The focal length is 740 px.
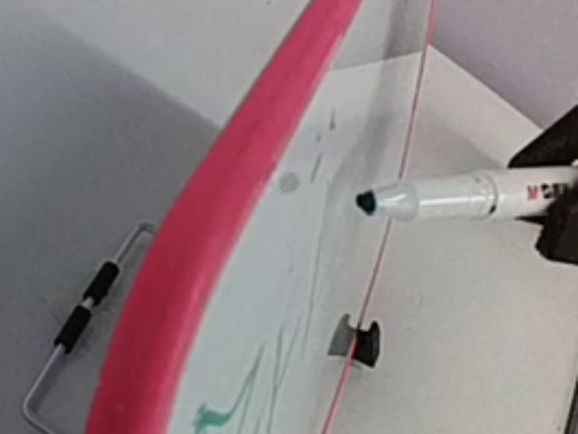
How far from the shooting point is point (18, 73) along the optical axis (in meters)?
0.512

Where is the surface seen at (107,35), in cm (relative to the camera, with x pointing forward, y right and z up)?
(58.7, -14.5, 15.0)

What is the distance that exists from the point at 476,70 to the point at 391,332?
47.0 cm

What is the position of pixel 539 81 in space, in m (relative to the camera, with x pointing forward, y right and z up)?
(0.838, 0.299, 0.158)

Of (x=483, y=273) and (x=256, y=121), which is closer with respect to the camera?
(x=256, y=121)

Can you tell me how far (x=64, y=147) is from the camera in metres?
0.482

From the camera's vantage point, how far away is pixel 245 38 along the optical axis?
672mm

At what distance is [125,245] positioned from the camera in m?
0.448

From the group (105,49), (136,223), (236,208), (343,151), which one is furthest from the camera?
(105,49)

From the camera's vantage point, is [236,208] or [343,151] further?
[343,151]

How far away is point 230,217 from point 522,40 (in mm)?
833

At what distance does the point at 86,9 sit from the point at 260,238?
568mm

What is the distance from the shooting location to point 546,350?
0.567m

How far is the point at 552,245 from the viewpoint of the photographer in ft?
0.524

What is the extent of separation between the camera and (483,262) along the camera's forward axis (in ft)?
1.974

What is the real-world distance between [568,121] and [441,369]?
0.356 metres

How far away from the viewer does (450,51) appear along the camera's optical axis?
870 mm

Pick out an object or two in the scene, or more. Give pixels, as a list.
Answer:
- wire stand (73,328)
